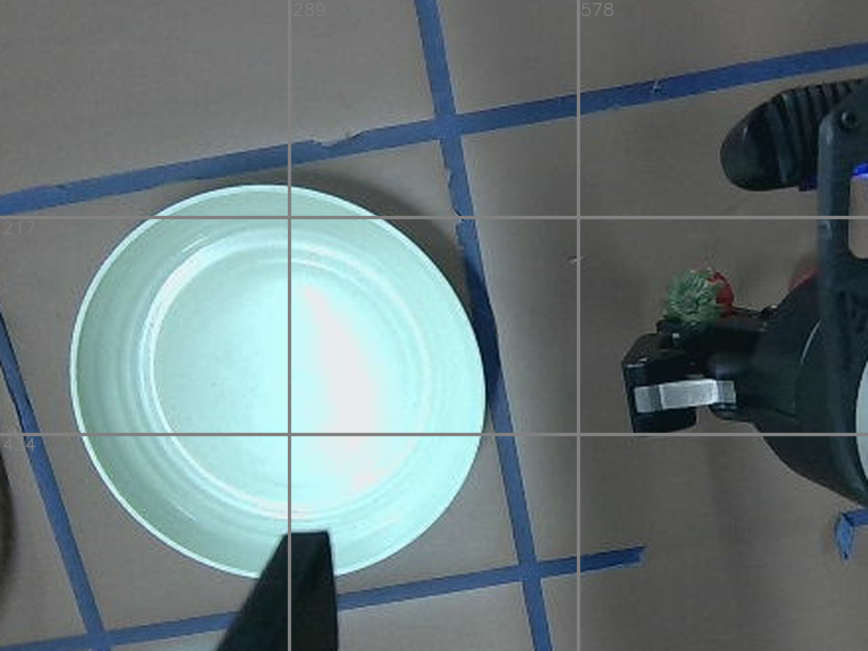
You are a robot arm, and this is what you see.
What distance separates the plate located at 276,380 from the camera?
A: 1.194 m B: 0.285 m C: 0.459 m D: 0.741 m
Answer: C
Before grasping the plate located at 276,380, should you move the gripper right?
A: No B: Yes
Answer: A
